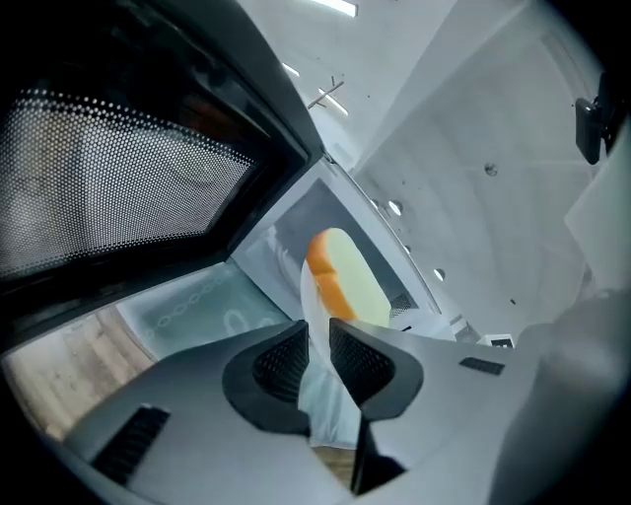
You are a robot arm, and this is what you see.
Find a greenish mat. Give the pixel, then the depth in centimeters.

(197,307), 16.4 cm

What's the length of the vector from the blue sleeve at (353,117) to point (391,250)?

I don't see a blue sleeve.

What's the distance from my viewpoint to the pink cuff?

I'd need a view that shows the pink cuff, and this one doesn't.

